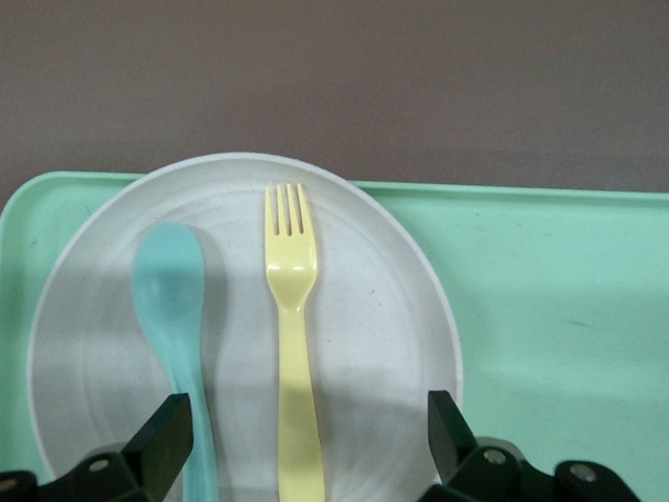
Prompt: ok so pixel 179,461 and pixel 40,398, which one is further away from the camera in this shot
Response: pixel 40,398

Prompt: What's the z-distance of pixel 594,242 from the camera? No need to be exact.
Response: 19 centimetres

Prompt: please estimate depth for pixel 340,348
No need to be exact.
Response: 20 centimetres

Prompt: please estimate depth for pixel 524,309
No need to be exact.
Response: 20 centimetres

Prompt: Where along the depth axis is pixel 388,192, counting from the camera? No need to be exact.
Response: 20 centimetres

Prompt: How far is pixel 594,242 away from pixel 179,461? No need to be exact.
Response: 20 centimetres

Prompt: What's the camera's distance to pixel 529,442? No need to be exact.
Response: 19 centimetres

